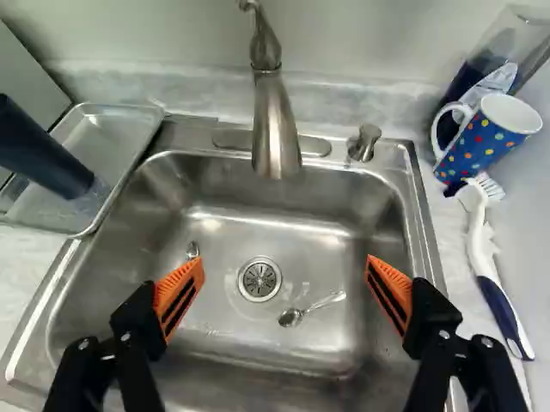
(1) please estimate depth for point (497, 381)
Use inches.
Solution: Close to 3 inches.
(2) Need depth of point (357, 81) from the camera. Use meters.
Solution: Close to 0.41 meters.
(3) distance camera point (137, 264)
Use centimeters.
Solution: Roughly 42 centimeters.
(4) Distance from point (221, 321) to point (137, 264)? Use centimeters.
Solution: It's about 22 centimeters.
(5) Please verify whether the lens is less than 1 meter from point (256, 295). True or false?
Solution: True
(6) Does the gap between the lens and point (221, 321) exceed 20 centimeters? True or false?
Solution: True
